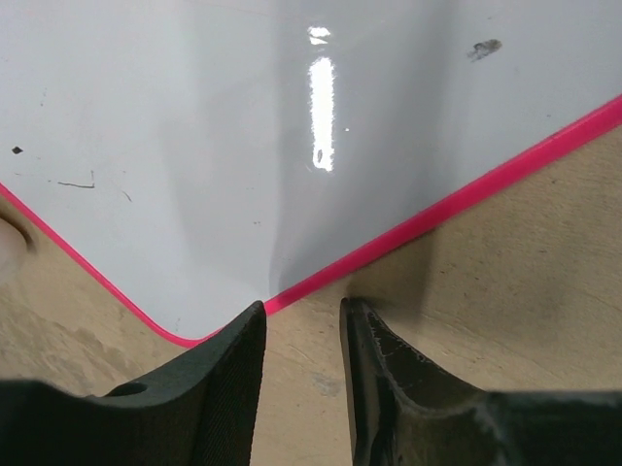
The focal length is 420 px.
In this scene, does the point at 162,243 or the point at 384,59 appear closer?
the point at 384,59

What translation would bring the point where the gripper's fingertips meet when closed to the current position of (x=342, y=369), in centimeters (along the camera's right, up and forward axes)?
(1.3, -3.1, 2.4)

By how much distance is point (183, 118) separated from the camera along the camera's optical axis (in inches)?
5.08

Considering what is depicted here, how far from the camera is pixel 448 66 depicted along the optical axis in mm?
91

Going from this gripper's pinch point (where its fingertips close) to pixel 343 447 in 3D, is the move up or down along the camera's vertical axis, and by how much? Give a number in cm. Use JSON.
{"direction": "down", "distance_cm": 8.3}

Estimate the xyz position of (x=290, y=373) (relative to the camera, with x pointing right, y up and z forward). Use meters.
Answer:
(-0.009, -0.063, 0.189)

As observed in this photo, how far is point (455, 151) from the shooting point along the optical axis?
101 millimetres

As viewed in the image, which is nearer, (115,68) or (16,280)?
(115,68)

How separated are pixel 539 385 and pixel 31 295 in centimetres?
26.5

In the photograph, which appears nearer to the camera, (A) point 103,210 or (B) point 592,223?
(B) point 592,223

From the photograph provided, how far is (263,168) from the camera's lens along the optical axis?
12.7 cm

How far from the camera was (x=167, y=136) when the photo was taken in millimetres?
136

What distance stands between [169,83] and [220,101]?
0.017 m

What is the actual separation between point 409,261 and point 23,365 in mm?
328

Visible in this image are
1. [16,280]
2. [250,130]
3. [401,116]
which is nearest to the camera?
[401,116]

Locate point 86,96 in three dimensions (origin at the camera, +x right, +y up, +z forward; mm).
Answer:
(-73, 45, 140)

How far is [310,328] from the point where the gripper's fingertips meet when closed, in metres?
0.021

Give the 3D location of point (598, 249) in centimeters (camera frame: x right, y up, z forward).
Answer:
(7.2, -0.4, 10.0)

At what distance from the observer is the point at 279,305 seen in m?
0.162

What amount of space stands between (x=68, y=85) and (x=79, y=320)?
15.1 cm

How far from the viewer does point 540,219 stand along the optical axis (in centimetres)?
10.2

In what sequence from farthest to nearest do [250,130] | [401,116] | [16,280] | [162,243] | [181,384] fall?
[16,280] → [162,243] → [250,130] → [401,116] → [181,384]

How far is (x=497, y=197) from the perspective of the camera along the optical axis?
4.07 inches

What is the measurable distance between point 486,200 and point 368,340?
0.047 m

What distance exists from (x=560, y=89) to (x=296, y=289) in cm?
10.3

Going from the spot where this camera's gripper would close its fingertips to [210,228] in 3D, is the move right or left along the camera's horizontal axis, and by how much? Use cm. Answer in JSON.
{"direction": "left", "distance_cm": 3.6}

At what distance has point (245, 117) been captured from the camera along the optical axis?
0.394ft
